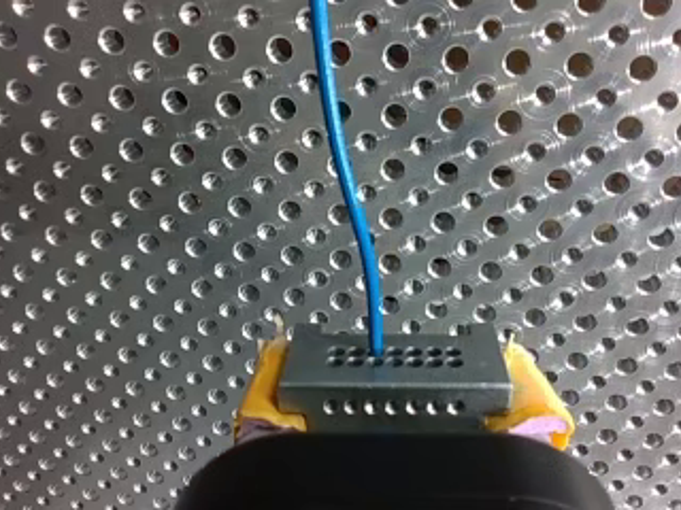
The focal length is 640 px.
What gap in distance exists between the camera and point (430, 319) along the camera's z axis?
0.875ft

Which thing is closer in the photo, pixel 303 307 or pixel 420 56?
pixel 420 56

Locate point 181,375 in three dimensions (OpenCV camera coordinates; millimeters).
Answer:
(-74, 56, 305)

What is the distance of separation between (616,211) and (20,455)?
32.2cm

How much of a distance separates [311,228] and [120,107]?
83 mm

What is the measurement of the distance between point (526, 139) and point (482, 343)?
0.13 metres

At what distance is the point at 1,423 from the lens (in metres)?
0.34

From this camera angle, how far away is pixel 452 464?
71 mm

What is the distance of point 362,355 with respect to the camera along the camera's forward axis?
0.11 m

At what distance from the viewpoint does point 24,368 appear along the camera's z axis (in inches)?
12.61

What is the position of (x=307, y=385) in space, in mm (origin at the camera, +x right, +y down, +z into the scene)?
(-5, 22, 105)

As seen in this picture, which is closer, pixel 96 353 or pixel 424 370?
pixel 424 370

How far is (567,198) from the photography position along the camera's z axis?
0.23 metres

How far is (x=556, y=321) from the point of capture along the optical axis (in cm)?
25.6

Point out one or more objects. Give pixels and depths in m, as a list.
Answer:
- connector [394, 372]: 0.106 m

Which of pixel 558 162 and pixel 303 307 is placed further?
pixel 303 307

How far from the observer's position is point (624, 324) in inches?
9.87

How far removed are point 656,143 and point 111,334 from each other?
241 millimetres
